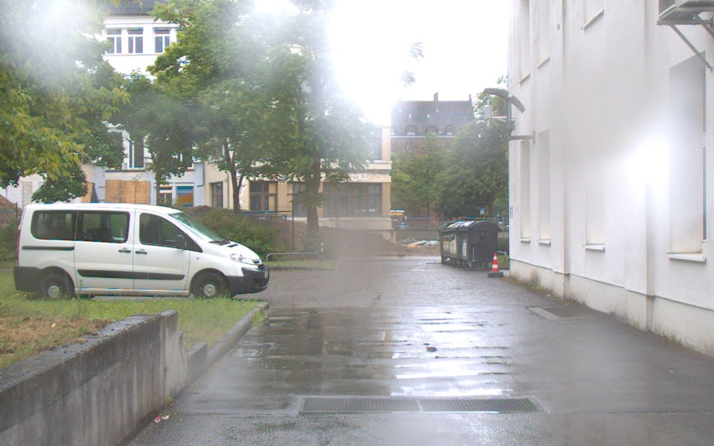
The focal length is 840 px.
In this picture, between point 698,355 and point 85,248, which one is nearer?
point 698,355

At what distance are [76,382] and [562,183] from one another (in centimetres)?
1259

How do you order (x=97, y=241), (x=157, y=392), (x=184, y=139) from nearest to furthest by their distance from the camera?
(x=157, y=392) → (x=97, y=241) → (x=184, y=139)

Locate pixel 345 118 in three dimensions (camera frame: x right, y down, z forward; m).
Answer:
(-0.48, -4.07, 34.35)

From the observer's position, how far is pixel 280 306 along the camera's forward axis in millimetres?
15827

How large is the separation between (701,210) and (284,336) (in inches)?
226

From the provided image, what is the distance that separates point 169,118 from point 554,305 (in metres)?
19.4

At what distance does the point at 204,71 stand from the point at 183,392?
111 feet

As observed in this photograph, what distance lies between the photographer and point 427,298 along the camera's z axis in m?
16.8

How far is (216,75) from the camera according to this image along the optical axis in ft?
131

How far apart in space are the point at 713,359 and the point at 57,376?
23.8 ft

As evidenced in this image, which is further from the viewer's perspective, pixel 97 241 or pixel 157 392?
pixel 97 241

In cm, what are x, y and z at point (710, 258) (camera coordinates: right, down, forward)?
(401, 38, 961)

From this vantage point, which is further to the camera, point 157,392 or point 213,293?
point 213,293

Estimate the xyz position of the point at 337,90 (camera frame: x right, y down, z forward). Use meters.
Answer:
(-0.75, -4.91, 32.39)

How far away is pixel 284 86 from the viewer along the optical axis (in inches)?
1209

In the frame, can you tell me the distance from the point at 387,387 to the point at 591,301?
731 cm

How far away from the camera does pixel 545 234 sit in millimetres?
18437

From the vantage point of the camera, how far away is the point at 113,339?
5.56 meters

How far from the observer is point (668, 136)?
10.9 metres

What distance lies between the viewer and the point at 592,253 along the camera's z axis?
14.4 meters

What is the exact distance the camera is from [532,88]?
62.9 ft

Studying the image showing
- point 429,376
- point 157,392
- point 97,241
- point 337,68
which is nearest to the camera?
point 157,392
